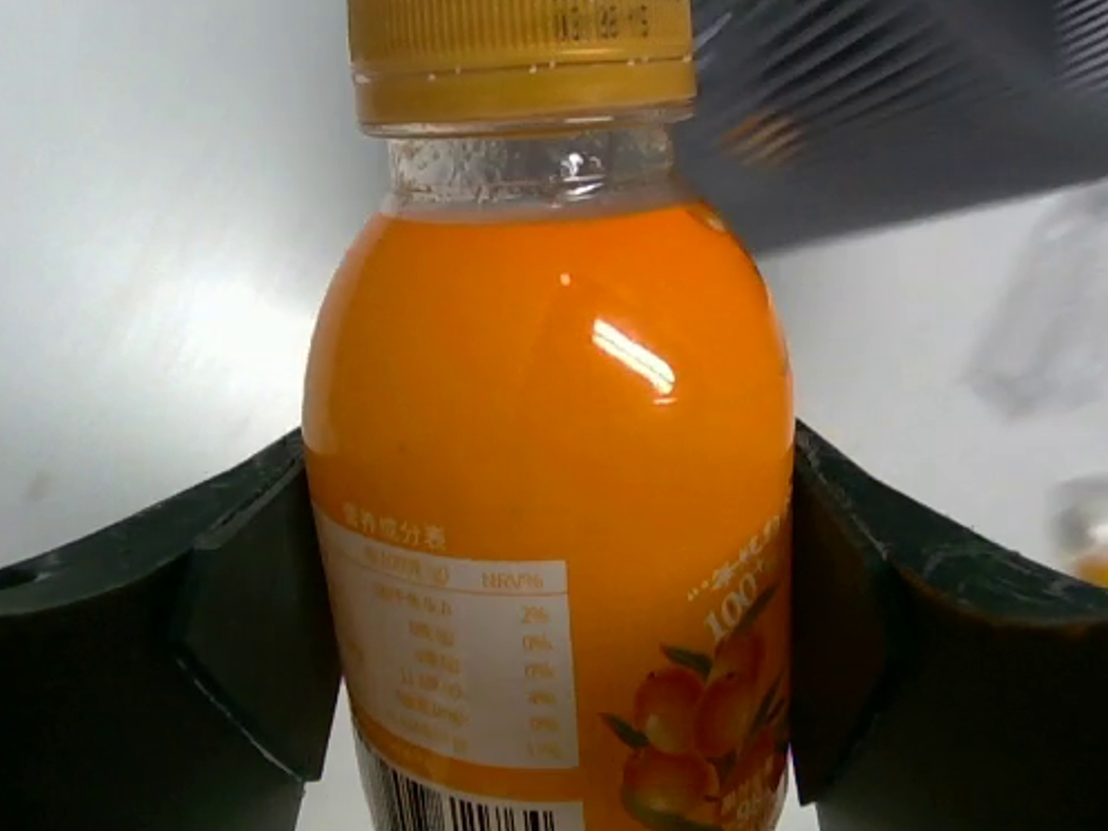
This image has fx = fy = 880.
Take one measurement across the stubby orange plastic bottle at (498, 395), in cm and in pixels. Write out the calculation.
Physical size ≈ 5.7 cm
Endpoints: (307, 395), (789, 395)
Size in pixels = 789 - 307 = 482 px
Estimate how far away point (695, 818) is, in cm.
10.1
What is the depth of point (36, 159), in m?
0.36
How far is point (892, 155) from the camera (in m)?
0.26
